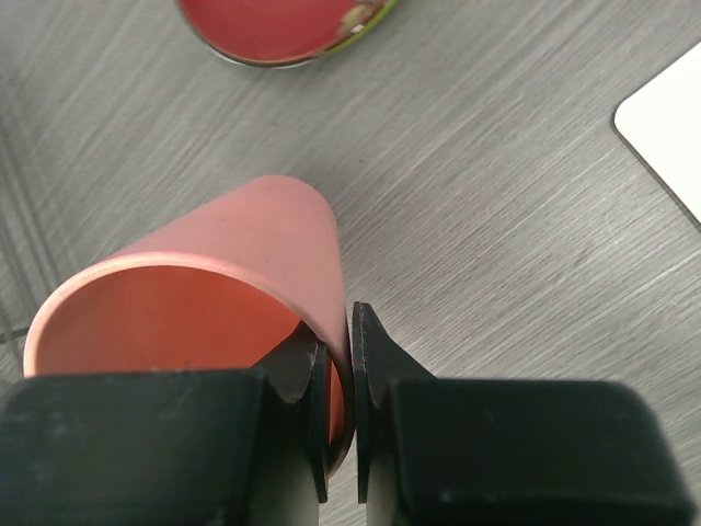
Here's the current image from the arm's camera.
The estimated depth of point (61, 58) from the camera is 31.9 centimetres.
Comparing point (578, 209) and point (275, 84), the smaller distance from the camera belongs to point (578, 209).
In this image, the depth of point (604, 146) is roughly 22.6 centimetres.
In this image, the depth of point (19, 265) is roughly 35.5 centimetres.
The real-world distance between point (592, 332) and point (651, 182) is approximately 8.6 centimetres.
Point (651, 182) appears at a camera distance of 22.2 centimetres.
